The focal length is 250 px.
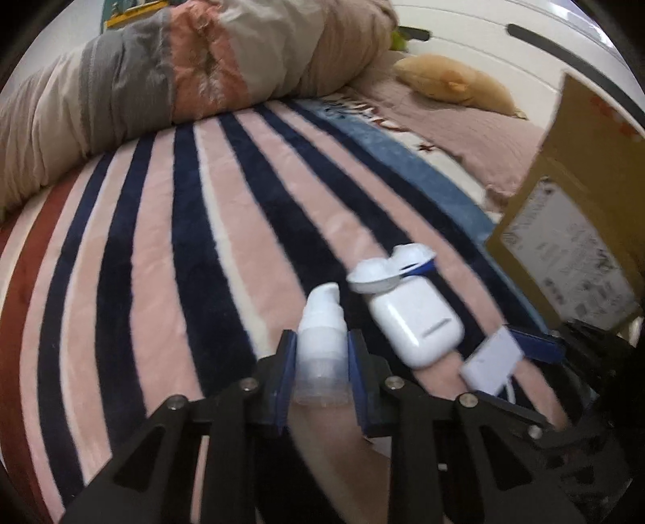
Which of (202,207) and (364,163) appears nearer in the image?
(202,207)

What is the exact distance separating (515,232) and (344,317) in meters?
0.16

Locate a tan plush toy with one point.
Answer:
[456, 81]

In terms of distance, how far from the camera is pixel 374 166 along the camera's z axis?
0.823 feet

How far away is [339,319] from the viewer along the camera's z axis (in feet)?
0.40

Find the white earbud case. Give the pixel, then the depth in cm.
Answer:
[415,323], 12.1 cm

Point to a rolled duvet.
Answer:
[182, 73]

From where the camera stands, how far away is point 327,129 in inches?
12.16

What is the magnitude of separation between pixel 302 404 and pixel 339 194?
0.17 m

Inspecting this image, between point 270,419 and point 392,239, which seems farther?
point 392,239

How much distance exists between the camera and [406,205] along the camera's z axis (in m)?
0.21

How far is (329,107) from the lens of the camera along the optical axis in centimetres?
38.6

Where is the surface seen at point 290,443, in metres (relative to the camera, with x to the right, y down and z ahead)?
(-0.014, 0.077, 0.091)

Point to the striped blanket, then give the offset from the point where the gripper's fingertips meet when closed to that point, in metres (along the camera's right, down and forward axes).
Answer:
[161,282], offset (-0.100, -0.029, 0.001)

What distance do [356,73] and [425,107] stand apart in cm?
19.8

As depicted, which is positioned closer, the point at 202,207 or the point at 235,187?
the point at 202,207

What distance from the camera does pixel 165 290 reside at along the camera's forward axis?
12.8cm

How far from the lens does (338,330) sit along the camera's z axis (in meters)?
0.12

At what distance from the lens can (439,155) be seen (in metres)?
0.29

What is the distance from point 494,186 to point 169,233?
1.086 feet

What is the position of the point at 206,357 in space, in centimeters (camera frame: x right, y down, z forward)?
(-5.8, 4.2, 10.9)
